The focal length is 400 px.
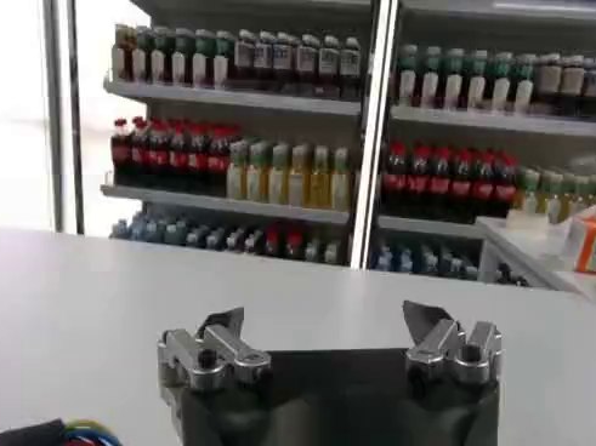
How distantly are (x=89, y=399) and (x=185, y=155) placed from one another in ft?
3.932

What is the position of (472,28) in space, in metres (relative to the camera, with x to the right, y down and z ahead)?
(0.599, -0.666, 1.353)

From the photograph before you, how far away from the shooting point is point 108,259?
57.1cm

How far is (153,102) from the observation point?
1.711m

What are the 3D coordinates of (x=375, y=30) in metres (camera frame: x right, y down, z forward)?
(0.216, -0.532, 1.110)

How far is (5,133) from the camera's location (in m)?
2.215

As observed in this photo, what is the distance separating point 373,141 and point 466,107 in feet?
1.191

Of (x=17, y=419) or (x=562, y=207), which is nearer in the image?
(x=17, y=419)

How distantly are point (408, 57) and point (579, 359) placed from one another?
1103 mm

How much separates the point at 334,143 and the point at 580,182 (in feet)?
2.910

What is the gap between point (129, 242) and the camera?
65.1 cm

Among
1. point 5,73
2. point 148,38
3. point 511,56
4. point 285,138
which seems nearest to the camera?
point 511,56

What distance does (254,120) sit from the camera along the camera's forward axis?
1670 millimetres

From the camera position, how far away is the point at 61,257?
56.3cm

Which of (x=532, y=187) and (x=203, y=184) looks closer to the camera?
(x=532, y=187)

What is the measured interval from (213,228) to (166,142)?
36.3 cm

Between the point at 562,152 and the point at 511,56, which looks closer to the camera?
the point at 511,56

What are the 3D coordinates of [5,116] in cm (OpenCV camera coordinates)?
(-154.9, -56.1, 219.5)

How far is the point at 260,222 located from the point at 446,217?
0.705m

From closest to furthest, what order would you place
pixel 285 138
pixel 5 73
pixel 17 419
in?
pixel 17 419 → pixel 285 138 → pixel 5 73

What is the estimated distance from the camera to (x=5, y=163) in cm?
225.0

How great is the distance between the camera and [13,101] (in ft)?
7.119

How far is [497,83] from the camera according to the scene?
4.054ft
